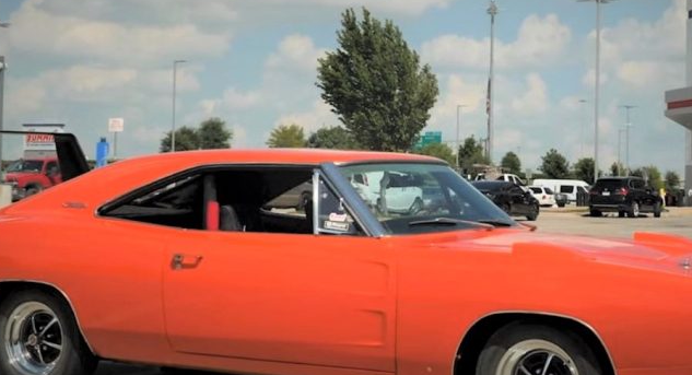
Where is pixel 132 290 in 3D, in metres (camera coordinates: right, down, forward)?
(-1.26, 0.61, 6.81)

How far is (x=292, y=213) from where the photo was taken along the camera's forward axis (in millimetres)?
7122

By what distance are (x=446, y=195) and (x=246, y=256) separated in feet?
4.25

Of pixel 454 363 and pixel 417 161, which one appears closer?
pixel 454 363

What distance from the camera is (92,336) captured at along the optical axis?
6.97m

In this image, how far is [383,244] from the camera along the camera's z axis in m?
6.19

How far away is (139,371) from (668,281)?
4.24 meters

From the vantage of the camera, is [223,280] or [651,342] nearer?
[651,342]

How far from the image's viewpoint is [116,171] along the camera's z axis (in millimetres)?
7415

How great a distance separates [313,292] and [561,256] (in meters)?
1.37

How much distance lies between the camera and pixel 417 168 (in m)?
7.04

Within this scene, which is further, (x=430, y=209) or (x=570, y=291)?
(x=430, y=209)

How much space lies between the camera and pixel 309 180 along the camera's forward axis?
6.77 metres

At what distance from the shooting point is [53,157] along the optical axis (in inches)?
374

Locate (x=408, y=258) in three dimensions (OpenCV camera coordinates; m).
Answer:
(0.33, 0.38, 6.06)

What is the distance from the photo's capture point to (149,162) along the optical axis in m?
7.38

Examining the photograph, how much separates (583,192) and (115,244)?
7127 cm

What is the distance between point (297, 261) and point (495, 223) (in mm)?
1312

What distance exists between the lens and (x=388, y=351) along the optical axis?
19.7ft

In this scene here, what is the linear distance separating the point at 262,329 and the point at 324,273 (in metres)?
0.48

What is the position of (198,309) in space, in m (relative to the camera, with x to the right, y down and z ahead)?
(-0.84, 0.70, 6.58)
